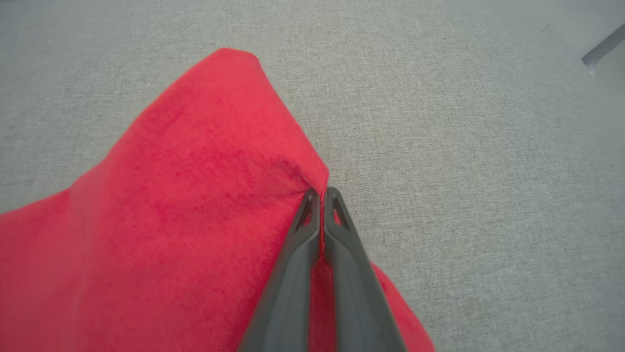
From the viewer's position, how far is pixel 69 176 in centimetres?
15.1

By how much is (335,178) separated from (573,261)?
176 mm

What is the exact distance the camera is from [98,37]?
7.97 inches

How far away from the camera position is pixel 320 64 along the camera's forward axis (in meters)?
0.203

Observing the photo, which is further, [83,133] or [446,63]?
[446,63]

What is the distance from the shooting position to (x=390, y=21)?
0.778ft

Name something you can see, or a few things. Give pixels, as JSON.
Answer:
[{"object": "fabric", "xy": [185, 196]}]

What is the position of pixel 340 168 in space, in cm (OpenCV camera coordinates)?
(1.9, -0.4, 16.7)

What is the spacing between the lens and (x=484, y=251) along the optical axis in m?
0.155

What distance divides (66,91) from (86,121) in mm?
39

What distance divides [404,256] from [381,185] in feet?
0.156

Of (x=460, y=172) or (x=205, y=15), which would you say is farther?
(x=205, y=15)

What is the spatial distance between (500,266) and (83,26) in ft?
1.281

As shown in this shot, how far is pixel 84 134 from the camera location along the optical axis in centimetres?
16.3

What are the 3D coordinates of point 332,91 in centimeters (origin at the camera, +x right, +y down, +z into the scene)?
(1.6, -6.6, 19.2)

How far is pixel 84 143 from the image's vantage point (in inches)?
6.31

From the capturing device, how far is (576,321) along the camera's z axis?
145 mm

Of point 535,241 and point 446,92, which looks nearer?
point 535,241
